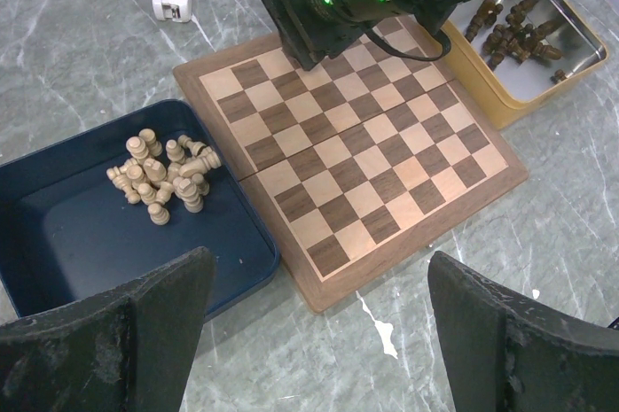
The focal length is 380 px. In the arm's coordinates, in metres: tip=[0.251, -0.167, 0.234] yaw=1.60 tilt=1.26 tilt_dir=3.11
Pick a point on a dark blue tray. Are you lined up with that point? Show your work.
Dark blue tray: pixel (74, 242)
Spot straight below the gripper: (281, 313)
Offset right in the picture ≈ -0.190 m
Offset up in the picture ≈ 0.056 m
Picture right, in the arm's axes = (cos(yaw), sin(yaw)) = (cos(1.60), sin(1.60)) = (-0.029, 1.000)
Picture up, in the arm's axes = (-sin(yaw), cos(yaw)) = (-1.000, -0.029)
Move = offset right * picture right + offset up * picture up = -0.190 * (-0.029, 1.000) + 0.056 * (-1.000, -0.029) = (-0.050, -0.192) m
New position = tip + move = (0.251, -0.167) + (-0.050, -0.192) = (0.201, -0.359) m
Distance to move = sqrt((-0.050)^2 + (-0.192)^2) = 0.198 m
Lined up (within 0.02 m)? 0.198 >= 0.02, so no
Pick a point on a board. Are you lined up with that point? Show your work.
Board: pixel (368, 158)
Spot straight below the gripper: (281, 313)
Offset right in the picture ≈ 0.078 m
Offset up in the picture ≈ 0.157 m
Picture right, in the arm's axes = (cos(yaw), sin(yaw)) = (cos(1.60), sin(1.60)) = (-0.029, 1.000)
Picture up, in the arm's axes = (-sin(yaw), cos(yaw)) = (-1.000, -0.029)
Move = offset right * picture right + offset up * picture up = 0.078 * (-0.029, 1.000) + 0.157 * (-1.000, -0.029) = (-0.159, 0.073) m
New position = tip + move = (0.251, -0.167) + (-0.159, 0.073) = (0.092, -0.094) m
Distance to move = sqrt((-0.159)^2 + 0.073^2) = 0.175 m
Lined up (within 0.02 m)? 0.175 >= 0.02, so no
